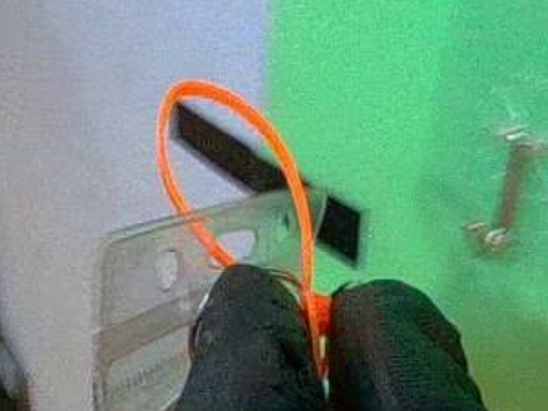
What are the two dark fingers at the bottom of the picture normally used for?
Gripping and holding objects
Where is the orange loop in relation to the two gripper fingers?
The orange loop rises from between the two gripper fingers.
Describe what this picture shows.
A blurry view past two dark gripper fingers shows a bright orange loop, a see-through plastic item and a black strip against a pale and green background.
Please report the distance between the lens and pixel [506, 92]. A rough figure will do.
Estimated at 0.14 m.
